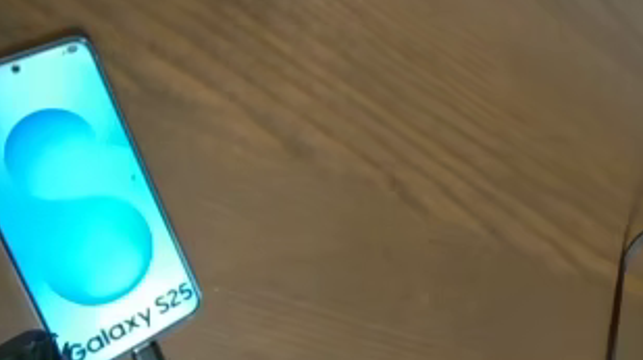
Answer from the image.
how long the phone in real life
Give it in m. Roughly is fine. 0.14
